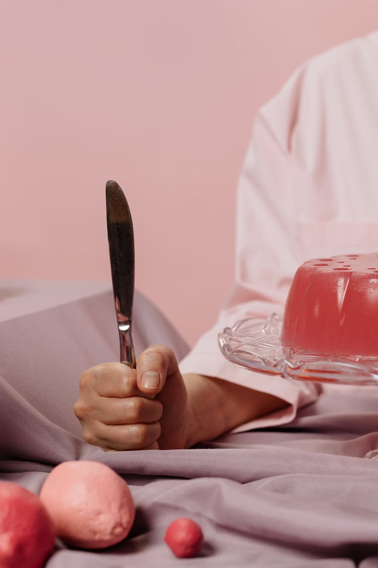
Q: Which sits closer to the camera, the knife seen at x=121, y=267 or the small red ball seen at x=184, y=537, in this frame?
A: small red ball
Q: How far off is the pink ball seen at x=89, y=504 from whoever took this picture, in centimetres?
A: 67.5
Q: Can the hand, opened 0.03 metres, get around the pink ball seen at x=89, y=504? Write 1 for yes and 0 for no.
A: 0
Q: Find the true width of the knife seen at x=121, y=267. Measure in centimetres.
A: 1.8
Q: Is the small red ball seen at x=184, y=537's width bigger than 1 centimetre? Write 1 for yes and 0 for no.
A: 1
